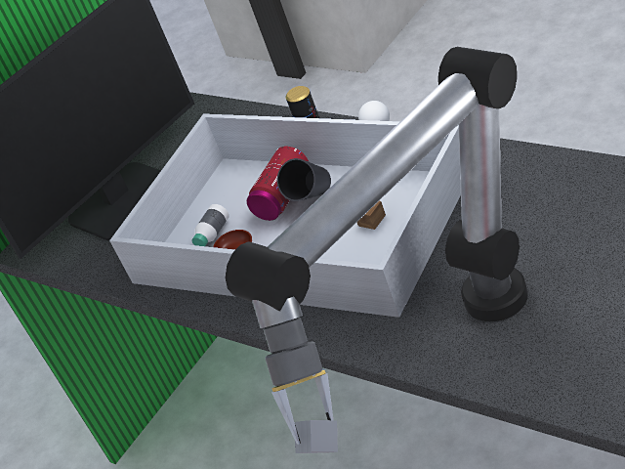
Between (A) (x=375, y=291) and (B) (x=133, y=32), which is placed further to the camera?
(B) (x=133, y=32)

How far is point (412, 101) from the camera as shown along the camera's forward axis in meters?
3.920

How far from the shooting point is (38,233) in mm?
2544

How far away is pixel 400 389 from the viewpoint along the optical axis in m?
2.087

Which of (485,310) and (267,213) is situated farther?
(267,213)

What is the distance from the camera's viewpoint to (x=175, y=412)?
319.5cm

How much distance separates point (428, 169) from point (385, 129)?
121 mm

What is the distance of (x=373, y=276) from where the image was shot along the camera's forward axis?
2.130 m

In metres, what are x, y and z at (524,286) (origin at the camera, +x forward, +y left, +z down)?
(2.104, -0.366, 0.090)

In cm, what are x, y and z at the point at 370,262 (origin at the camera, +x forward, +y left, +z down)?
(230.9, -11.0, 5.3)

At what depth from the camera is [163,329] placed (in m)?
3.178

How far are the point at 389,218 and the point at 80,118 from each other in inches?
27.04

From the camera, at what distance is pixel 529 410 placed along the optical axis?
1.942 metres

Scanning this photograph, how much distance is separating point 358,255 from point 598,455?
80.3 centimetres

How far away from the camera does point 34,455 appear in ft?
10.595

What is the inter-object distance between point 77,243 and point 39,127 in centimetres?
28.8

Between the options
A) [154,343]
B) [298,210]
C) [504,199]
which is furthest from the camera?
[154,343]
